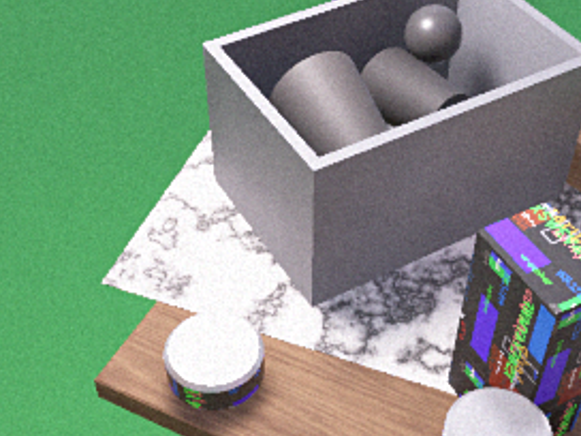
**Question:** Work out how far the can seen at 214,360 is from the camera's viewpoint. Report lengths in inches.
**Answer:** 30.7 inches

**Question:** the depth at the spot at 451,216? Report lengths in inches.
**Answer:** 35.0 inches

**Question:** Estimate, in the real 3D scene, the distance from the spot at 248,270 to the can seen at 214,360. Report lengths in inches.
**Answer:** 5.4 inches

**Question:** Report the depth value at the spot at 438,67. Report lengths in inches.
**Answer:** 41.0 inches

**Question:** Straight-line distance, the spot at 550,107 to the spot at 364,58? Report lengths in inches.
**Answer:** 8.1 inches

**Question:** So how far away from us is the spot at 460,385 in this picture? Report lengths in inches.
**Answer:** 30.8 inches

